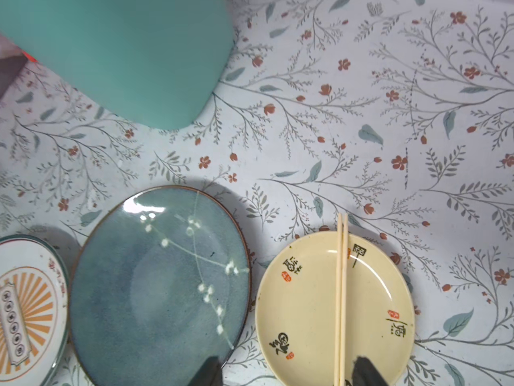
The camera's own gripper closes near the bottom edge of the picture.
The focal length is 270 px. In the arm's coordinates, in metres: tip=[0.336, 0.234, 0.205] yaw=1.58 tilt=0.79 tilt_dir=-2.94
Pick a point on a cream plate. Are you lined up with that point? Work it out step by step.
Cream plate: at (302, 302)
Spot straight below the gripper: (323, 334)
Error right in the image ≈ -0.022 m
Error up in the image ≈ 0.029 m
Image right, in the arm's axes = (cos(yaw), sin(yaw)) = (cos(1.58), sin(1.58)) = (-0.009, 1.000)
Image up, in the arm's axes = (-sin(yaw), cos(yaw)) = (-1.000, -0.009)
Move = error right × image right + error up × image up = -0.022 × (-0.009, 1.000) + 0.029 × (-1.000, -0.009) = (-0.029, -0.022) m
Goal = tip + move = (0.336, 0.234) + (-0.029, -0.022) = (0.307, 0.212) m
Distance to move = √((-0.029)² + (-0.022)²) = 0.036 m
Lined up (within 0.02 m)? 0.036 ≥ 0.02, so no
